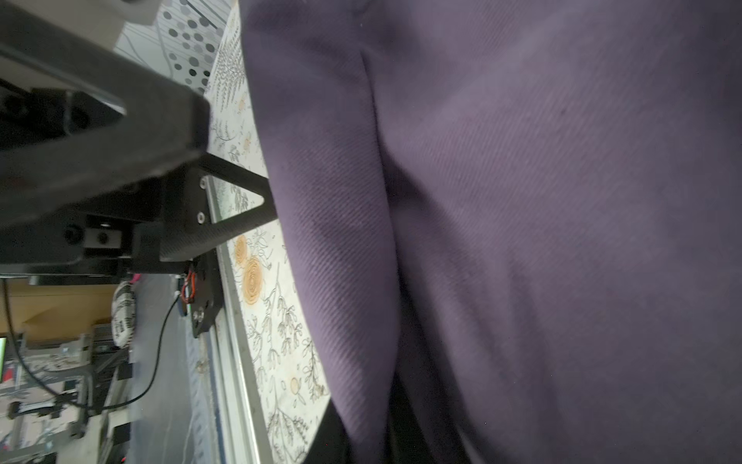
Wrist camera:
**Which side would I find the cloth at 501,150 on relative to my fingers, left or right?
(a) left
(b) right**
(b) right

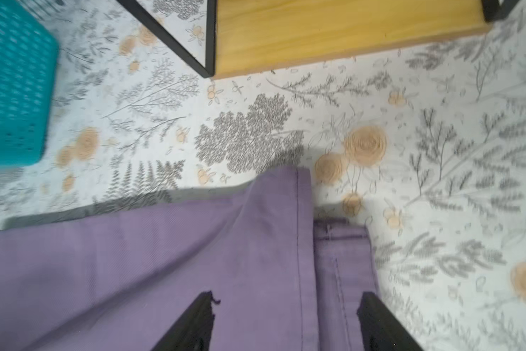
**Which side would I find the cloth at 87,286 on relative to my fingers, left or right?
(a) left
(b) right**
(a) left

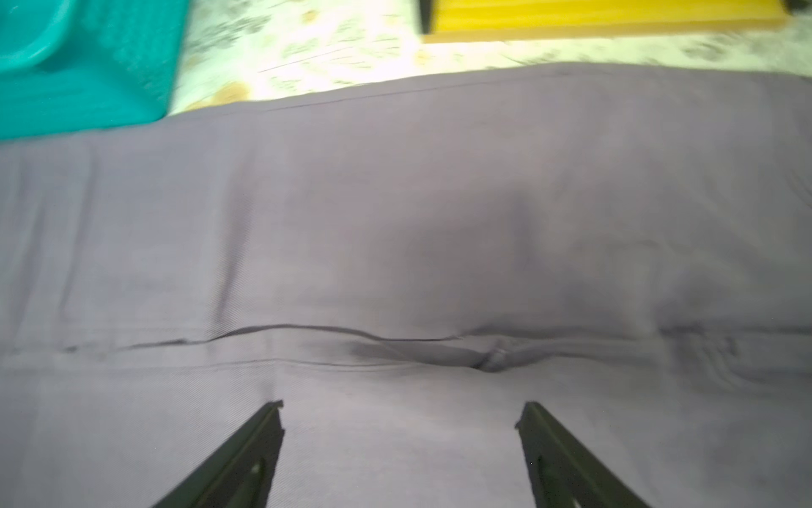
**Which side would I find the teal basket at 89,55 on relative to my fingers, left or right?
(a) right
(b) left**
(b) left

